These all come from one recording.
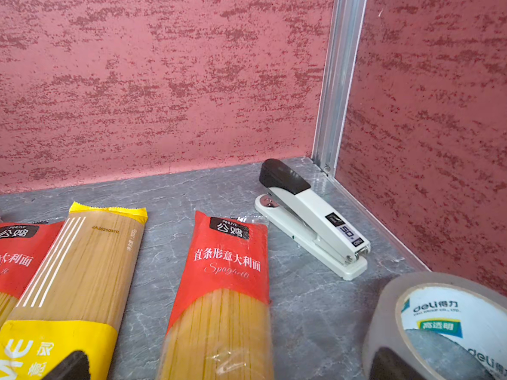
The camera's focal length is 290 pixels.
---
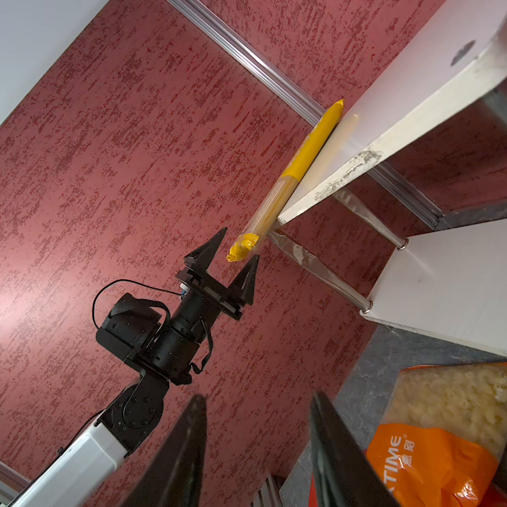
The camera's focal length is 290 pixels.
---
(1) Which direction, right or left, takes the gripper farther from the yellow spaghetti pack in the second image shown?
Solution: Left
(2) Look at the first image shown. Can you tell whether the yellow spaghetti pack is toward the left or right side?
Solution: Left
